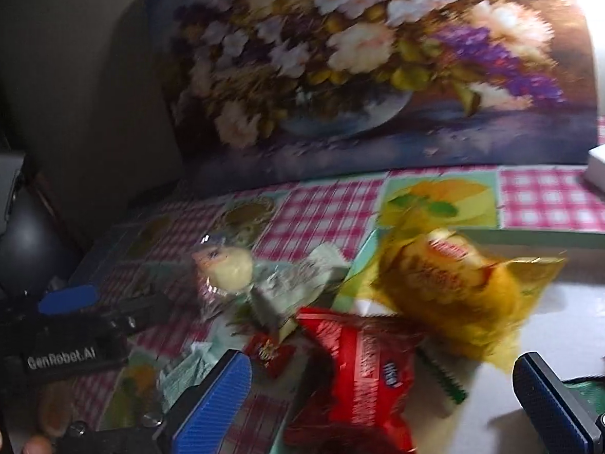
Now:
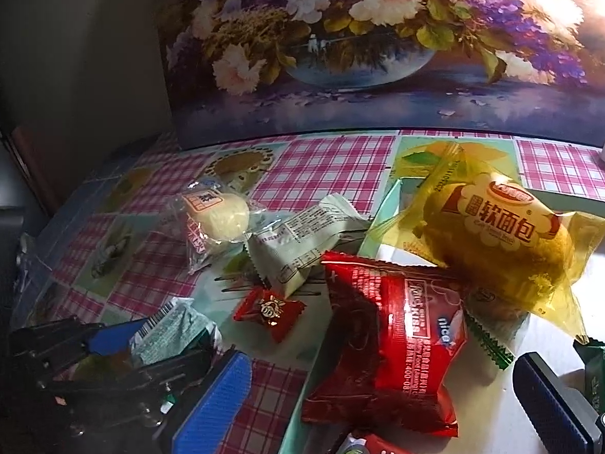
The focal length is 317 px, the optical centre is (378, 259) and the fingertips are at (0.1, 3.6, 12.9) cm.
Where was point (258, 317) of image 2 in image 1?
[258, 358]
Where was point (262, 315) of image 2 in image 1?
[260, 357]
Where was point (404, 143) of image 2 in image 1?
[391, 186]
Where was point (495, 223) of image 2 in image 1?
[431, 279]
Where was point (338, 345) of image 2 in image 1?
[311, 384]
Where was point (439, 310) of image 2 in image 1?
[388, 356]
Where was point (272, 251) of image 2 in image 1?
[268, 301]
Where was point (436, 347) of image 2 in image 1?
[383, 388]
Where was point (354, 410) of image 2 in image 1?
[322, 436]
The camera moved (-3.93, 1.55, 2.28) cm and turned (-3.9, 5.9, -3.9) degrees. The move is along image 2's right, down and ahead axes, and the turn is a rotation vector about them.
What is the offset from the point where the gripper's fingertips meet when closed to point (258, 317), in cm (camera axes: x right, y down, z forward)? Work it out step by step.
Match in image 1: (258, 358)
Lens distortion: too large to triangulate
Depth ≈ 17.9 cm
Right of the camera ≈ -7.3 cm
Down from the camera ≈ 3.5 cm
From the fingertips = (right, down, depth) - fingertips = (-7.3, 3.5, 17.9) - (0.1, 3.6, 12.9) = (-7.4, -0.1, 5.0) cm
Would the fingertips close on that exact spot? no
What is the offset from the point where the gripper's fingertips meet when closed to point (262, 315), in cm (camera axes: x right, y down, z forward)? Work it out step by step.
Match in image 1: (260, 357)
Lens distortion: too large to triangulate
Depth ≈ 17.5 cm
Right of the camera ≈ -6.8 cm
Down from the camera ≈ 3.3 cm
From the fingertips = (right, down, depth) - fingertips = (-6.8, 3.3, 17.5) - (0.1, 3.6, 12.9) = (-6.9, -0.3, 4.6) cm
Would the fingertips close on that exact spot? no
